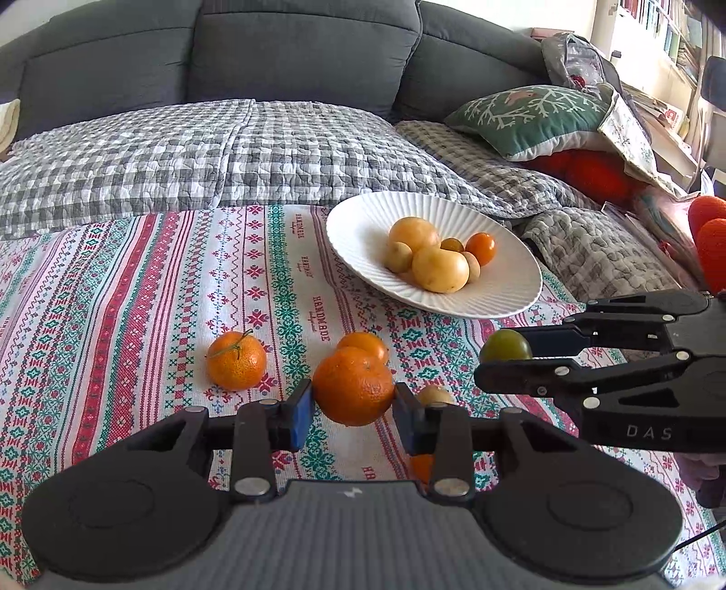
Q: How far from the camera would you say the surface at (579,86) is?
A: It's roughly 0.619 metres from the lens.
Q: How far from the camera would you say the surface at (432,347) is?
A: It's roughly 0.261 metres from the lens.
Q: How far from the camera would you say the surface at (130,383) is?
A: It's roughly 0.186 metres from the lens.
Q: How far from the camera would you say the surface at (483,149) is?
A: It's roughly 0.627 metres from the lens.
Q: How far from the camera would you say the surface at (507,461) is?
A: It's roughly 0.076 metres from the lens.
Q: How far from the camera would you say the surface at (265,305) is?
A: It's roughly 0.265 metres from the lens.
